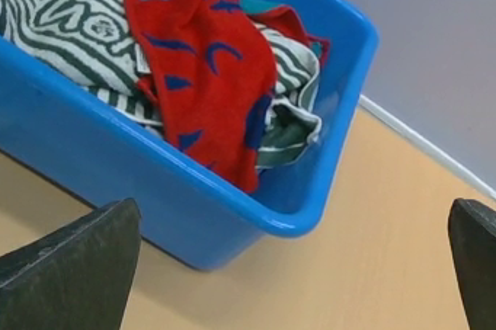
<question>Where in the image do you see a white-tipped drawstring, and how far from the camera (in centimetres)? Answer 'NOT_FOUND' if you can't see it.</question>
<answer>NOT_FOUND</answer>
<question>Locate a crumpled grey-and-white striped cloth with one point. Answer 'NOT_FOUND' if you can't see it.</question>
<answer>58,26</answer>
